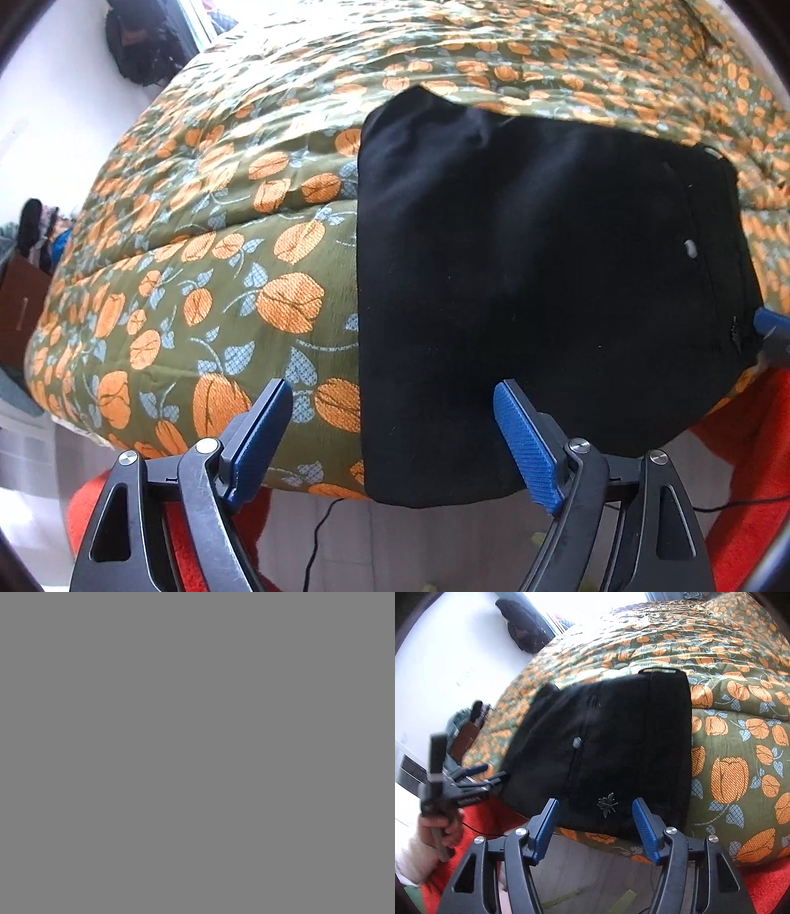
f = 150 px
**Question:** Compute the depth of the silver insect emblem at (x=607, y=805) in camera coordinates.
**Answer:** 14.5 centimeters

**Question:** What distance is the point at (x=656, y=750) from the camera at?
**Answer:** 12.7 centimeters

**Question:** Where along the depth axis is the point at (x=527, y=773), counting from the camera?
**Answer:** 21.3 centimeters

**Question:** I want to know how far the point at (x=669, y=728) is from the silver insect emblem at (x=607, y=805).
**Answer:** 9.4 centimeters

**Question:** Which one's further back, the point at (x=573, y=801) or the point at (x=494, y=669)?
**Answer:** the point at (x=494, y=669)

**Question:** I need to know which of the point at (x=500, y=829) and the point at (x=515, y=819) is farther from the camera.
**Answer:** the point at (x=515, y=819)

